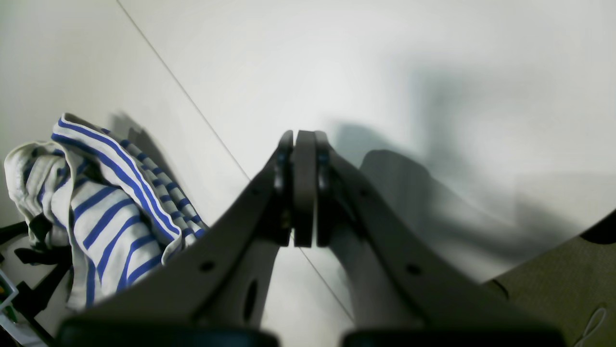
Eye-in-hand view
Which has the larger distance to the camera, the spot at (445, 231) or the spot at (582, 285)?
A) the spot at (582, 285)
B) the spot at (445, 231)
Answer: A
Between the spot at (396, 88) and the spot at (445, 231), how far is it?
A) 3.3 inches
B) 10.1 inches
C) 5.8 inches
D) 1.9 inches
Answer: A
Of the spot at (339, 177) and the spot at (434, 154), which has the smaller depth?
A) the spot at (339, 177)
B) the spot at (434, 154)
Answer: A
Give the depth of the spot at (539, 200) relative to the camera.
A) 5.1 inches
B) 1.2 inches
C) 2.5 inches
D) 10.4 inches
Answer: A
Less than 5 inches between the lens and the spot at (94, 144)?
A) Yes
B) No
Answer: B
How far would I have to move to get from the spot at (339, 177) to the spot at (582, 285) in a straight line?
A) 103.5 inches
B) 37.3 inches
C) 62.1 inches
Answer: B
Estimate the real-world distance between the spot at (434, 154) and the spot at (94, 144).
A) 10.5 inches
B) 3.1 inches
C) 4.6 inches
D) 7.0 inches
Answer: A
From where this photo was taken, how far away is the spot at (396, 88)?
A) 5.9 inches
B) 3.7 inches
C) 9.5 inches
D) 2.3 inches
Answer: A
